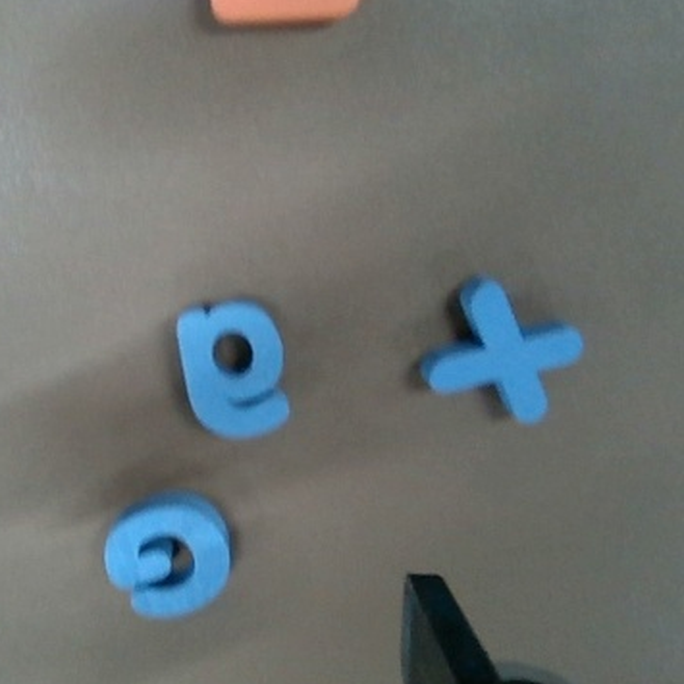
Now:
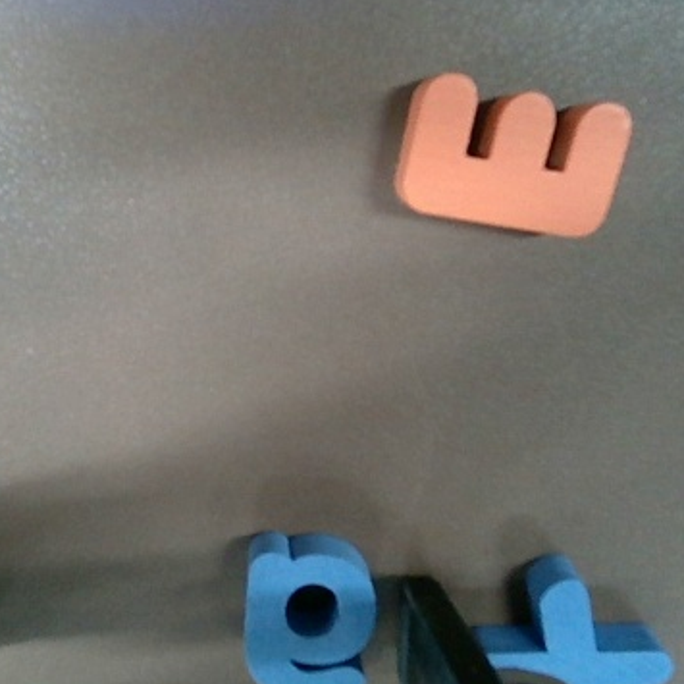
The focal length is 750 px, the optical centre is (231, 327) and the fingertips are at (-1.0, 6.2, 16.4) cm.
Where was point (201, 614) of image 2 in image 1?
[153, 388]
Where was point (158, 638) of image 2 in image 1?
[125, 417]
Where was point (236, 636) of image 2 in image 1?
[183, 398]
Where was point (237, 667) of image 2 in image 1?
[191, 423]
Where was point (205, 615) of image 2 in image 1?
[156, 389]
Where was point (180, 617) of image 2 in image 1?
[137, 395]
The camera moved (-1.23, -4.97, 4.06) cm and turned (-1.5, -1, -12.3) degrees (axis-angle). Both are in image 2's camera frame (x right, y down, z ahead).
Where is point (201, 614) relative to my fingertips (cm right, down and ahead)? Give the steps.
In image 1: (153, 388)
Lens distortion: small
Corrected for the turn = (153, 388) rotated by (1.5, 1, 12.3) degrees = (157, 352)
Disparity in y = 352 − 614 = -262 px
Pixels from centre = 352 − 327 = 25 px
Depth = (focal length × move down − pixels from centre × move ahead) ÷ disparity = (750 × (-4.97) − 25 × 4.06) ÷ (-262) = (-3727.5 − 101.5) ÷ (-262) = -3829 ÷ (-262) = 14.6 cm
Right of the camera = (x − centre x) × depth ÷ focal length = (201 − 231) × 14.6 ÷ 750 = -0.6 cm
Down from the camera = (y − centre y) × depth ÷ focal length = (614 − 327) × 14.6 ÷ 750 = 5.6 cm
Offset = (right, down, depth) − fingertips = (-0.6, 5.6, 14.6) − (-1.0, 6.2, 16.4) = (0.4, -0.6, -1.8) cm
Between the fingers? yes
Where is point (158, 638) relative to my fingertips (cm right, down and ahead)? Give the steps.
In image 1: (125, 417)
Lens distortion: small
Corrected for the turn = (125, 417) rotated by (1.5, 1, 12.3) degrees = (124, 374)
Disparity in y = 374 − 638 = -264 px
Pixels from centre = 374 − 327 = 47 px
Depth = (focal length × move down − pixels from centre × move ahead) ÷ disparity = (750 × (-4.97) − 47 × 4.06) ÷ (-264) = (-3727.5 − 190.82) ÷ (-264) = -3918.32 ÷ (-264) = 14.8 cm
Right of the camera = (x − centre x) × depth ÷ focal length = (158 − 231) × 14.8 ÷ 750 = -1.4 cm
Down from the camera = (y − centre y) × depth ÷ focal length = (638 − 327) × 14.8 ÷ 750 = 6.1 cm
Offset = (right, down, depth) − fingertips = (-1.4, 6.1, 14.8) − (-1.0, 6.2, 16.4) = (-0.4, -0.1, -1.6) cm
Between the fingers? yes
